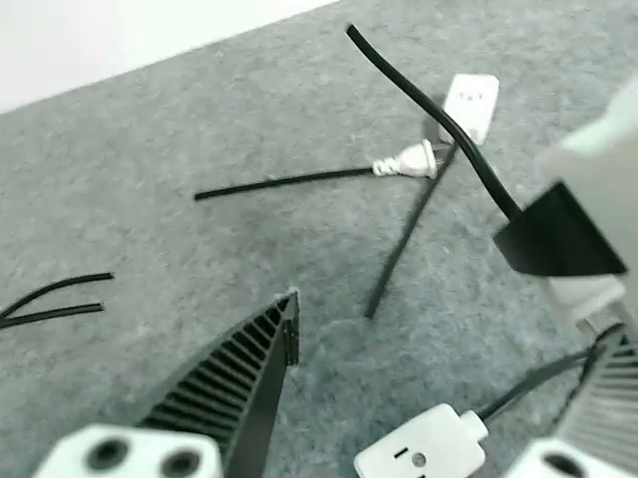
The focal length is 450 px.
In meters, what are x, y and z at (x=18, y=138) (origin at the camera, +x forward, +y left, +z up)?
(0.388, 0.258, 0.088)

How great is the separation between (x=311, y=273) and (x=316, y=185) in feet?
0.210

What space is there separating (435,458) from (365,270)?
10.1 centimetres

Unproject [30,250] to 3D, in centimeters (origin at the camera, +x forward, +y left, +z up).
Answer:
(31.2, 19.9, -0.7)

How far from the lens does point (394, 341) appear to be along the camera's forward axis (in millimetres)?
225

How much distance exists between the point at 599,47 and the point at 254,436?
0.342 meters

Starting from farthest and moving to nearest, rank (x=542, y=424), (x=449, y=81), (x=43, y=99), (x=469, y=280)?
1. (x=43, y=99)
2. (x=449, y=81)
3. (x=469, y=280)
4. (x=542, y=424)

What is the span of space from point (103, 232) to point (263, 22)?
25.7 cm

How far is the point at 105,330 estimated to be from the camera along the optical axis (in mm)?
264

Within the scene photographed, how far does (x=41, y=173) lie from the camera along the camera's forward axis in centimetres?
35.5

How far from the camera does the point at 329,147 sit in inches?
12.06

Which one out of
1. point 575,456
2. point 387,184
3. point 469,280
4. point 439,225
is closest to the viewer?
point 575,456

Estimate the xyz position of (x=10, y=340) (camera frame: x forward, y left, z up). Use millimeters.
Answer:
(274, 187, -60)

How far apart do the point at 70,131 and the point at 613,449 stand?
41.6 centimetres

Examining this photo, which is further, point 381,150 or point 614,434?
point 381,150

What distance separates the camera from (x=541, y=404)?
0.648 ft

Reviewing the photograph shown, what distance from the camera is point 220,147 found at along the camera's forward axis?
328 mm

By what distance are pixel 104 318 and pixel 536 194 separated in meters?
0.260

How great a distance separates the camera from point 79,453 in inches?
2.70

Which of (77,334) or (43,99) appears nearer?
(77,334)

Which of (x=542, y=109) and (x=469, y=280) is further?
(x=542, y=109)

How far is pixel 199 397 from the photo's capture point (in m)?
0.087

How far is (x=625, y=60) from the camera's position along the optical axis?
0.294 m
